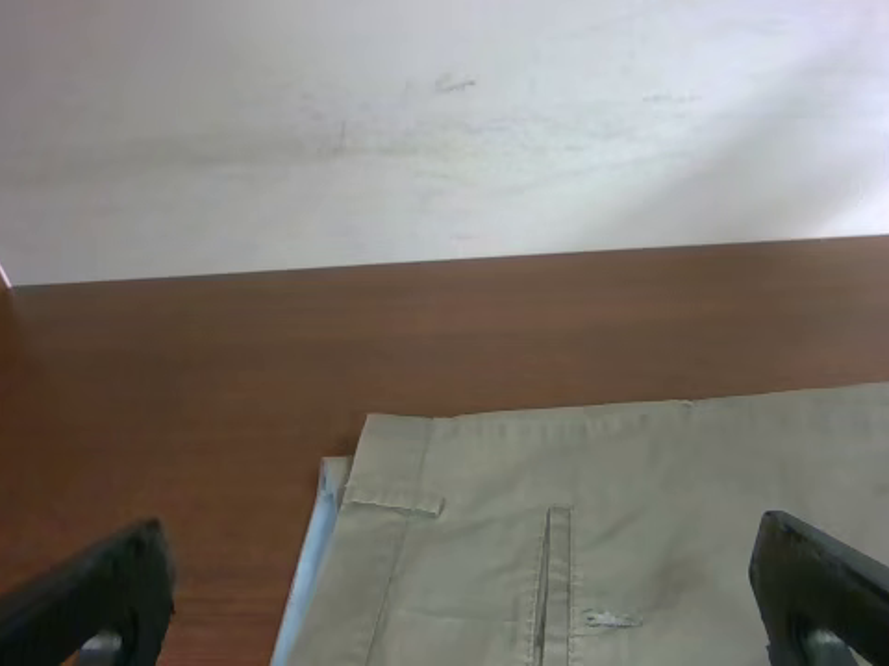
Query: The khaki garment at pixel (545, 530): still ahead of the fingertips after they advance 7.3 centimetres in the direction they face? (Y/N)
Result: Y
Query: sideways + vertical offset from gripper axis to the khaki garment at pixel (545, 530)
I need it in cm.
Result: Right by 4.1 centimetres; down by 15.8 centimetres
